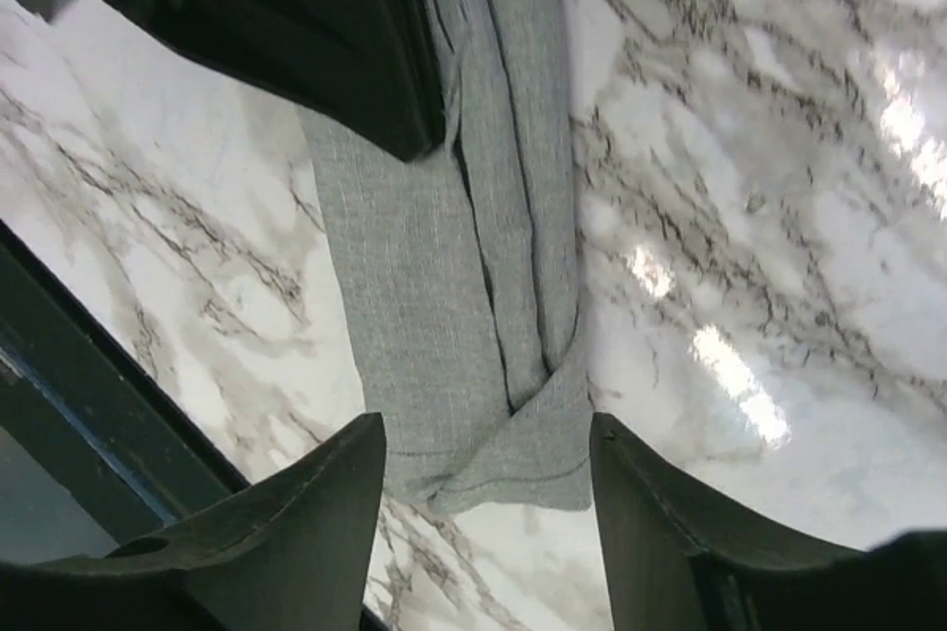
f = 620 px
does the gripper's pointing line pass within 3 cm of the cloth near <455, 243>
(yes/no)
yes
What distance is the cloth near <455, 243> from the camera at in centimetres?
approximately 20.1 cm
